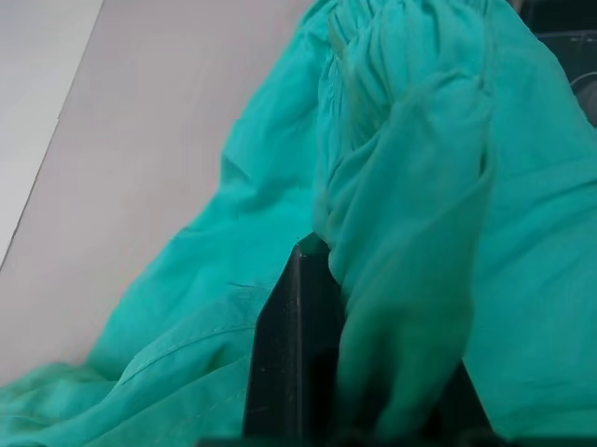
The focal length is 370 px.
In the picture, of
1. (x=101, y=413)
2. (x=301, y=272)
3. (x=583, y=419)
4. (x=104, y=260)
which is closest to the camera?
(x=301, y=272)

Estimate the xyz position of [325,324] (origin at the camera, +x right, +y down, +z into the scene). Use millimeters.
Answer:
(5, 18, 63)

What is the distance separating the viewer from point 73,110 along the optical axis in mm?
324

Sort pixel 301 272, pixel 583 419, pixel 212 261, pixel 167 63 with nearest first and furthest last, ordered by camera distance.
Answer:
pixel 301 272 → pixel 583 419 → pixel 212 261 → pixel 167 63

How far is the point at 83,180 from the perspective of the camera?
10.72 inches

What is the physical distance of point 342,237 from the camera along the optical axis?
2.77 inches

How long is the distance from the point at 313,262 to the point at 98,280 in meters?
0.198

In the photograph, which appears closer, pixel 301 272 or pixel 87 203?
pixel 301 272

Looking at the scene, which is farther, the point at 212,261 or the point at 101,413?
the point at 212,261

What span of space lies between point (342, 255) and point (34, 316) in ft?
0.766

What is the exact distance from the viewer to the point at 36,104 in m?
0.346

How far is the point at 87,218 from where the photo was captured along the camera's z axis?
0.251m

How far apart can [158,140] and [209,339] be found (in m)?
0.188

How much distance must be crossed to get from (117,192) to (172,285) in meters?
0.113

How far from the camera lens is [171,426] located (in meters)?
0.110

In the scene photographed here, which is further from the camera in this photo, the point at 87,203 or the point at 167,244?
the point at 87,203

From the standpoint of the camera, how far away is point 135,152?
0.894ft

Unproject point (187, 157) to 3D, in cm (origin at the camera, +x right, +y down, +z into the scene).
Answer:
(-7.5, -4.5, 25.3)

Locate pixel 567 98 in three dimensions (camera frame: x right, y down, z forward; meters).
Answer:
(0.112, -0.052, 0.149)

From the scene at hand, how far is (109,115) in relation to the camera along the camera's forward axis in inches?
12.08

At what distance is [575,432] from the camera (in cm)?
9.9

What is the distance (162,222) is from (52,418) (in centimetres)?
11.9

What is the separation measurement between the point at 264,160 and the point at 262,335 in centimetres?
13.0
